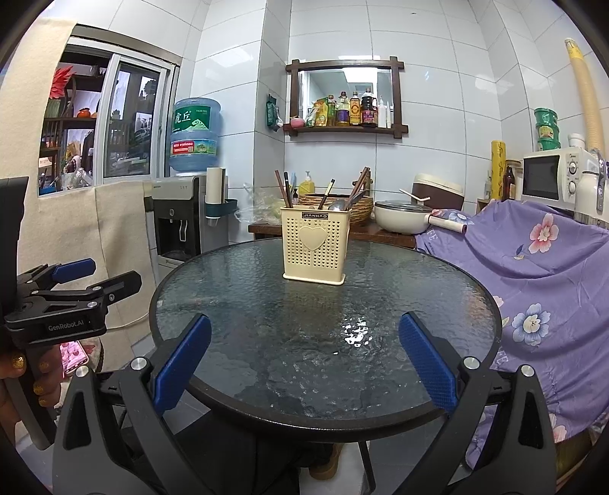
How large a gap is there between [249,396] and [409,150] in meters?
1.450

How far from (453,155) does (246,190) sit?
4.081ft

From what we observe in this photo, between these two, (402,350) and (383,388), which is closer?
(383,388)

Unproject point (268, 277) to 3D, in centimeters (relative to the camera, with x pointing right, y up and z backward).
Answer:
(-8.0, -7.3, -52.4)

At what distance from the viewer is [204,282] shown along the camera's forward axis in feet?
1.570

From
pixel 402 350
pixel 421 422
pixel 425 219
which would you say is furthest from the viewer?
pixel 425 219

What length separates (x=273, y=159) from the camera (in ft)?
4.417

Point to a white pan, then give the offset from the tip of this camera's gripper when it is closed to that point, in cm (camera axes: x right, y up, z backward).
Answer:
(404,221), offset (42.7, 14.0, -81.0)

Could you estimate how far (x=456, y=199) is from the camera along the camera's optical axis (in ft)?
3.362

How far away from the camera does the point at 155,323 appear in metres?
0.309

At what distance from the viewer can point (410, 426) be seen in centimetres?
16.3

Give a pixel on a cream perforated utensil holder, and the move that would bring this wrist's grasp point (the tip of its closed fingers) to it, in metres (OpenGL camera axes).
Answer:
(314, 246), offset (0.020, 0.035, -0.349)

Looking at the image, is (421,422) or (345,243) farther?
(345,243)

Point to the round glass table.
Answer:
[438,305]

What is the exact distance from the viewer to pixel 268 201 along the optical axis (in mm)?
1182

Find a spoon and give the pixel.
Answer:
[336, 205]

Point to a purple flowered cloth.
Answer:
[541,267]

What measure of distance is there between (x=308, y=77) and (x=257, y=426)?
1.736 meters

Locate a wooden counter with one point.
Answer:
(381, 236)

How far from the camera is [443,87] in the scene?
3.422ft

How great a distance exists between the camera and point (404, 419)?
16.5cm

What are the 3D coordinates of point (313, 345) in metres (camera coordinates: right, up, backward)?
(0.013, -0.135, -0.298)

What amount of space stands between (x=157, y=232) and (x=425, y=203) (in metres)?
1.384
